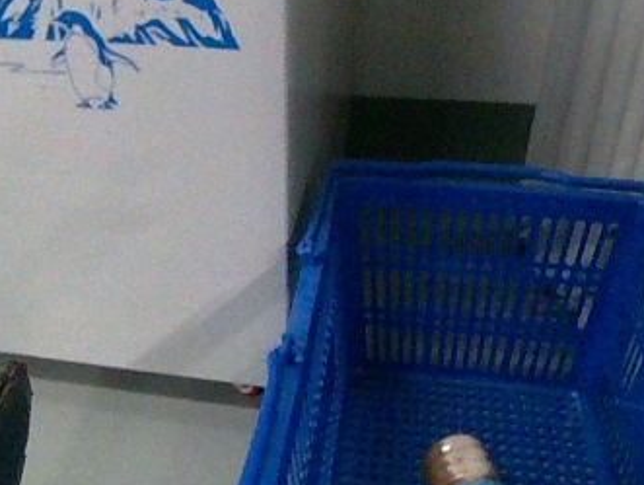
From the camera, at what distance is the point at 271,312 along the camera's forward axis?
2.344 feet

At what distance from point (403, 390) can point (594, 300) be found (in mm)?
207

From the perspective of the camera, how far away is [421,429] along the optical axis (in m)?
0.77

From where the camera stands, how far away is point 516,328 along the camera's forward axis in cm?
80.0

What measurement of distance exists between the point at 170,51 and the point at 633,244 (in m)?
0.43

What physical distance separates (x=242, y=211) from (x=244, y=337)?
0.14 meters

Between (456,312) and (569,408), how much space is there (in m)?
0.14

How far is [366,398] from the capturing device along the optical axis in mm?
794

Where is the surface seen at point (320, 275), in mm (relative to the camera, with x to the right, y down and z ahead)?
(-2, 27, 634)

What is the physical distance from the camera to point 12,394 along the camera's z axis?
0.297 ft

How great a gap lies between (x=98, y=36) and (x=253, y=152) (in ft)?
0.50

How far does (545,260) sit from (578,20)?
468mm

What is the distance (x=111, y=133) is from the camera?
0.63 meters

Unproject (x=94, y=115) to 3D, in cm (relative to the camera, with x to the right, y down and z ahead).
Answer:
(-18.6, -10.3, 62.0)

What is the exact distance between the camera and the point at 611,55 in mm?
907

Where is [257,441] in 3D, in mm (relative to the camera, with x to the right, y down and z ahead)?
(-39, 119, 469)

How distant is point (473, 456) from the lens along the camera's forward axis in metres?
0.68

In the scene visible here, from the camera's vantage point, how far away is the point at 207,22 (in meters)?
0.57
